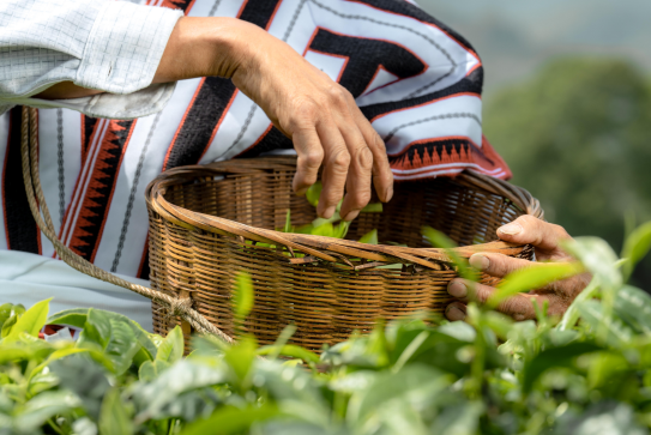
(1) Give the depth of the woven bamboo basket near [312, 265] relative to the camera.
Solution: 23.3 in
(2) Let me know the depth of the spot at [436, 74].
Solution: 32.8 in
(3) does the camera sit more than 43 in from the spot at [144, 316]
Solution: no
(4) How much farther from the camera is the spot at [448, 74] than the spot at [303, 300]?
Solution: 9.1 in
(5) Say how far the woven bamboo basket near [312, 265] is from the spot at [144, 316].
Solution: 9.7 in
